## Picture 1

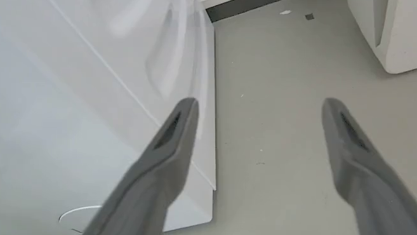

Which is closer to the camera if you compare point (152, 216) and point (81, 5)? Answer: Point (152, 216).
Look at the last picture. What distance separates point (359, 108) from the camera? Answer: 46.7 centimetres.
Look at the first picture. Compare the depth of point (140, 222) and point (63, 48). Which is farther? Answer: Point (63, 48).
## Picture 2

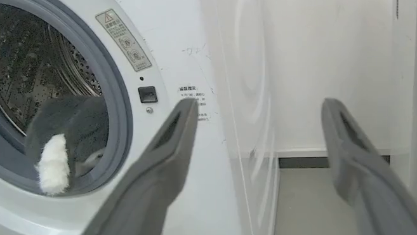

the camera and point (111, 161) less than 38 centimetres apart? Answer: Nope.
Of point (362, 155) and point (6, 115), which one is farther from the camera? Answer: Point (6, 115).
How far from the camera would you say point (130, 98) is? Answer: 43.7 centimetres.
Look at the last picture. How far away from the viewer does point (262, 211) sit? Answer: 62.8 centimetres.
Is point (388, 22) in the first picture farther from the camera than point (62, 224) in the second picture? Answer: Nope.
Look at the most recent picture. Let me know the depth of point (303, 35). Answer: 80.1 centimetres.
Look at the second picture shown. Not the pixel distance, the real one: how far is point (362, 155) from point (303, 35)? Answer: 78.4 centimetres.
